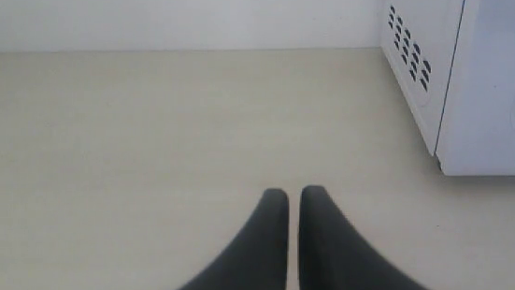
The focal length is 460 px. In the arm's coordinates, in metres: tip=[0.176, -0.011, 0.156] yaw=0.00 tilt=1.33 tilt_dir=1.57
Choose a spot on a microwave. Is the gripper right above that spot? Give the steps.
Microwave: pixel (494, 42)
Spot straight below the gripper: below the image
Error right in the image ≈ 0.102 m
Error up in the image ≈ 0.139 m
Image right, in the arm's axes = (cos(yaw), sin(yaw)) = (cos(0.00), sin(0.00)) = (1.000, 0.000)
Image up, in the arm's axes = (-sin(yaw), cos(yaw)) = (0.000, 1.000)
Move = error right × image right + error up × image up = 0.102 × (1.000, 0.000) + 0.139 × (0.000, 1.000) = (0.102, 0.139) m
Goal = tip + move = (0.176, -0.011) + (0.102, 0.139) = (0.278, 0.128) m
Length of the move = √(0.102² + 0.139²) = 0.172 m
Lined up (within 0.02 m)? 0.172 ≥ 0.02, so no
